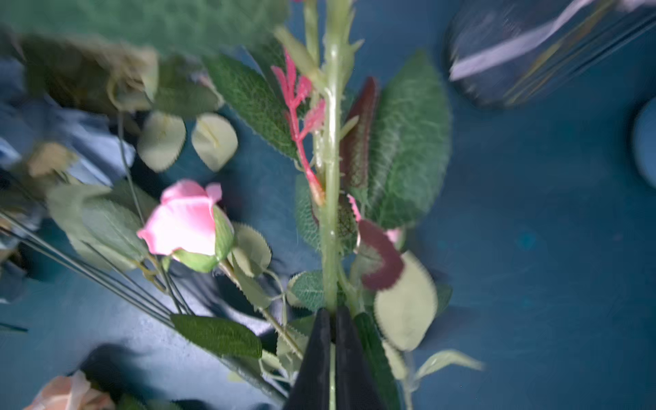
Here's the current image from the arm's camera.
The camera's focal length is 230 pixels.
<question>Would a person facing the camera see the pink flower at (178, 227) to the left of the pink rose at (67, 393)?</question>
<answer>yes</answer>
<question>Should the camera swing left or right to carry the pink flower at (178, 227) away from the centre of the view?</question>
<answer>right</answer>
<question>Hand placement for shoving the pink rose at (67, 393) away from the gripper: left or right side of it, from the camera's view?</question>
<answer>right</answer>
